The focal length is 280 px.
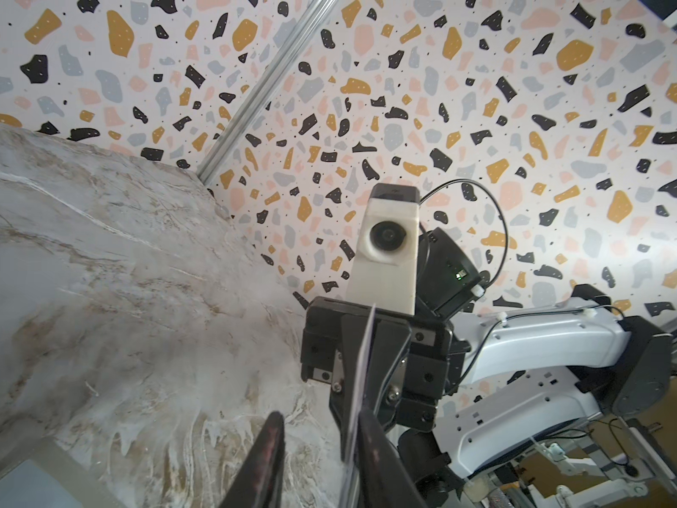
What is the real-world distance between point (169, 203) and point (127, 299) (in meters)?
0.275

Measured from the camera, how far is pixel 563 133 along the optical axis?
0.654 meters

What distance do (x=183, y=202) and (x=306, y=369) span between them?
545mm

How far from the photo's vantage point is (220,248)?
60.8 centimetres

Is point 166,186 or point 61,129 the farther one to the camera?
point 166,186

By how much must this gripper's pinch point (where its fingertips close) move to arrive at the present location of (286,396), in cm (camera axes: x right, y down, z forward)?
(-8.1, 16.5, 36.4)

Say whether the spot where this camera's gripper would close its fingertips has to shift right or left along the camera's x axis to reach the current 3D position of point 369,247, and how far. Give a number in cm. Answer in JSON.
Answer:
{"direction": "right", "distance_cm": 2.4}

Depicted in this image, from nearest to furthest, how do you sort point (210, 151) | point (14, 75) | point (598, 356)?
point (598, 356) → point (14, 75) → point (210, 151)

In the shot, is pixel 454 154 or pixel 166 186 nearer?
pixel 166 186

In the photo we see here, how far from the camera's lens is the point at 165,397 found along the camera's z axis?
30.6 centimetres

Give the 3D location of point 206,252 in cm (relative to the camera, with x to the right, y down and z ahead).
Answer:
(-26.4, -0.2, 55.3)

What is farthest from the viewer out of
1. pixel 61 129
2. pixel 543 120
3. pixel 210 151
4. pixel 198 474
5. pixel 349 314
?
pixel 210 151

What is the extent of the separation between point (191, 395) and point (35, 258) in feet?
0.741

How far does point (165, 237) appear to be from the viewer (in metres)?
0.490

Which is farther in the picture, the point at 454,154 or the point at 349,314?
the point at 454,154

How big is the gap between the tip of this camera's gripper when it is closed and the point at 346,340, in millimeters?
76

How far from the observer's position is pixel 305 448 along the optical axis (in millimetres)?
414

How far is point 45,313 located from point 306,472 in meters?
0.361

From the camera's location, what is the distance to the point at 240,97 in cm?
73.1

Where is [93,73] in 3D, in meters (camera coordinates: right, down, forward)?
(-0.405, -0.278, 0.455)

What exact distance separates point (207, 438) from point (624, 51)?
971mm

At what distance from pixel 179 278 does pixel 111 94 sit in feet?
1.128

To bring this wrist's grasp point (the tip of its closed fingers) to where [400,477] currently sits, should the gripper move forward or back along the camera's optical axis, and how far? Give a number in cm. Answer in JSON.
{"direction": "back", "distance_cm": 2.7}

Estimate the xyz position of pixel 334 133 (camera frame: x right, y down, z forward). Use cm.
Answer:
(-1.3, -29.2, 75.2)

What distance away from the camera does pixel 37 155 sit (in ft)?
1.294

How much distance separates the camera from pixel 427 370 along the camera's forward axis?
201 mm

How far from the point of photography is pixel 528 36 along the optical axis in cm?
65.4
